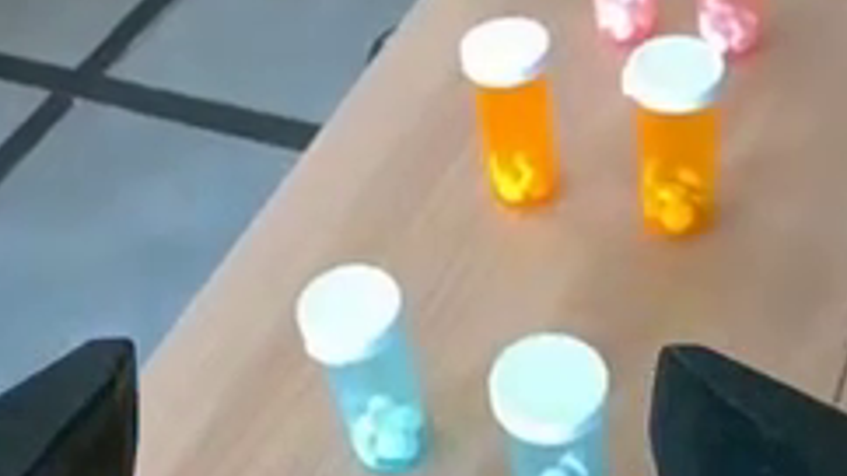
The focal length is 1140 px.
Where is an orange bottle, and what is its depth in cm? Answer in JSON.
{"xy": [505, 47], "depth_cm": 34.4}
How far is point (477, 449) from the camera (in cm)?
31.7
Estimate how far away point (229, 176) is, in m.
1.939
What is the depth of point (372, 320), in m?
0.281
